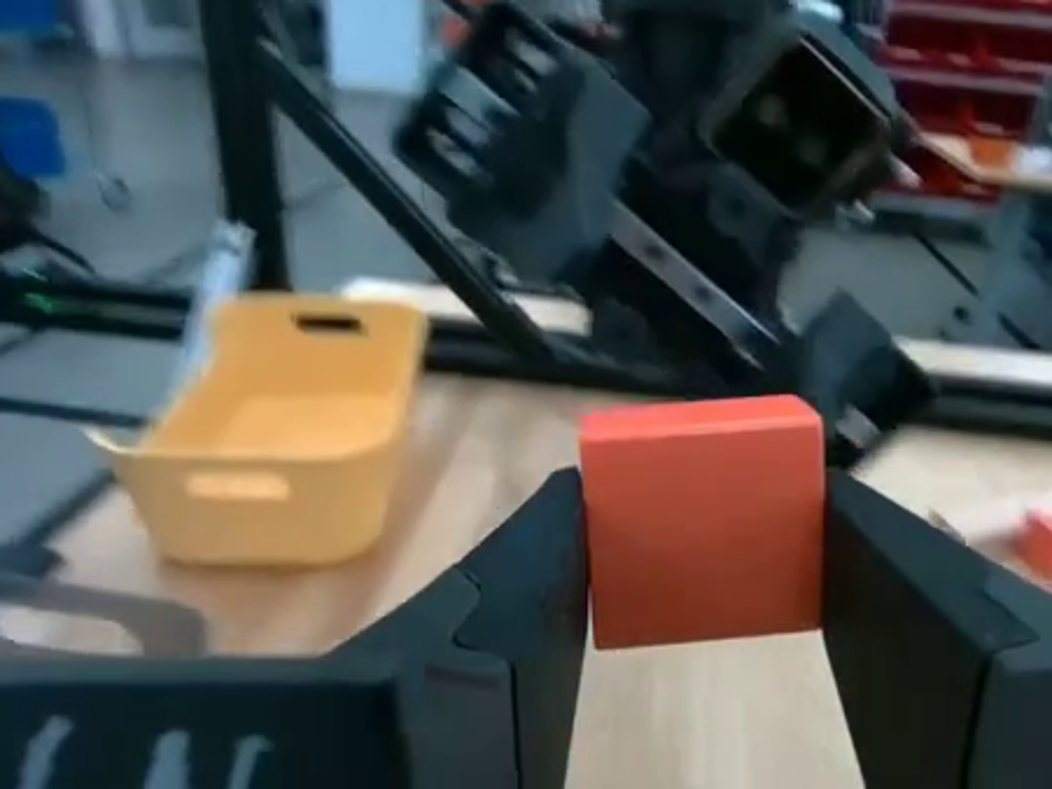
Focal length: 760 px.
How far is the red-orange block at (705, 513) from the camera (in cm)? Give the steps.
Actual size ≈ 3.0 cm
Opposite edges: (697, 402), (715, 638)
Size in pixels = √((715 − 697)² + (638 − 402)²) = 237 px
Distance = focal length × actual size ÷ size in pixels = 760 × 3.0 ÷ 237 = 9.6 cm
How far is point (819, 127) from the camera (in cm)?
22.6
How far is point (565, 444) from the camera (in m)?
0.526
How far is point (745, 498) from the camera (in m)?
0.092
